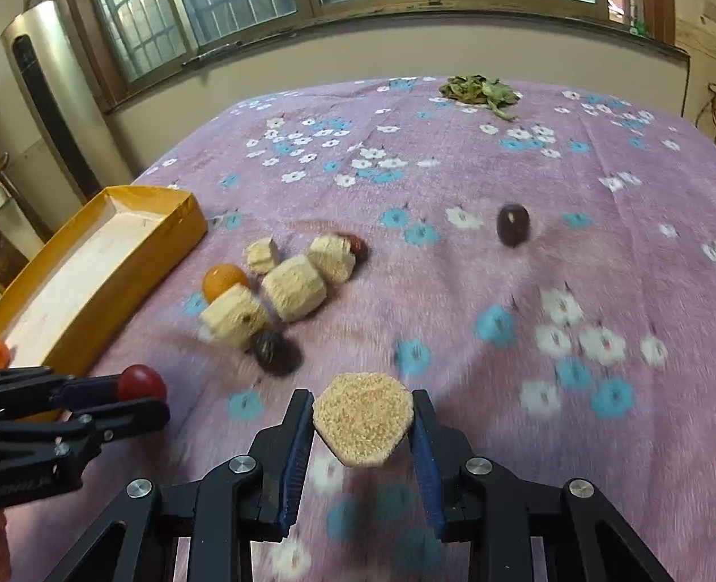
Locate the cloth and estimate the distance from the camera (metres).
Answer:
(529, 281), 0.188 metres

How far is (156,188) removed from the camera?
0.31 metres

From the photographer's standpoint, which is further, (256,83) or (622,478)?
(256,83)

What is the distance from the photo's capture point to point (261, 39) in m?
1.06

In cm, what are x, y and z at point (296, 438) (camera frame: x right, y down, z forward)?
(-1.7, 4.0, 8.9)

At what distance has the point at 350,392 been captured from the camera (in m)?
0.11

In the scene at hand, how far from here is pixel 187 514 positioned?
0.197ft

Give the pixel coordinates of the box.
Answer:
[93,293]

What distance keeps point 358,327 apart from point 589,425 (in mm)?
131

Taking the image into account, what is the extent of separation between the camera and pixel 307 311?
193mm

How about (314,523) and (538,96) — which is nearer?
(314,523)

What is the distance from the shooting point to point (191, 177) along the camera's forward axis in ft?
1.33

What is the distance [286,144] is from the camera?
16.00 inches

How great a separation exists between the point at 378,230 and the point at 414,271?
0.05 m

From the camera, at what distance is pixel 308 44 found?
1.04 metres

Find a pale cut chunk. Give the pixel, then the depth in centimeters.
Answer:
(362,419), 10.0 centimeters

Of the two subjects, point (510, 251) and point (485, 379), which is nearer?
point (485, 379)

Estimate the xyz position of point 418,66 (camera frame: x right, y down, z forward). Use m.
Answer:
(0.207, -0.769, 1.001)

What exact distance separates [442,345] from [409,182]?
0.16 metres

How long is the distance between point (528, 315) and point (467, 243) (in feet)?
0.22
